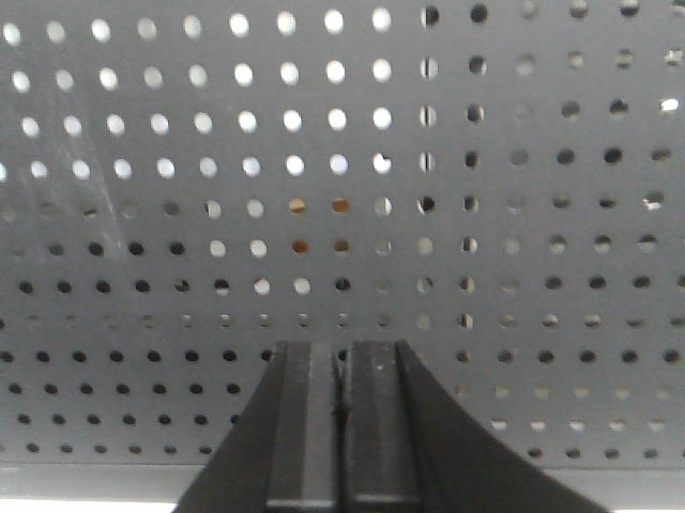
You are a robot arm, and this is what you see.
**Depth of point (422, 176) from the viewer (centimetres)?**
18.1 cm

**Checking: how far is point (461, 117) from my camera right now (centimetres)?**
17.5 cm

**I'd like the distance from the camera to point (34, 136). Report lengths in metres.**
0.184 m

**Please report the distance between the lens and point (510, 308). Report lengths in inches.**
7.8 in

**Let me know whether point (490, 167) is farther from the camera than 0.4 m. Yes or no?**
no

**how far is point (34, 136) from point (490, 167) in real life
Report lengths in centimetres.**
15.6 cm

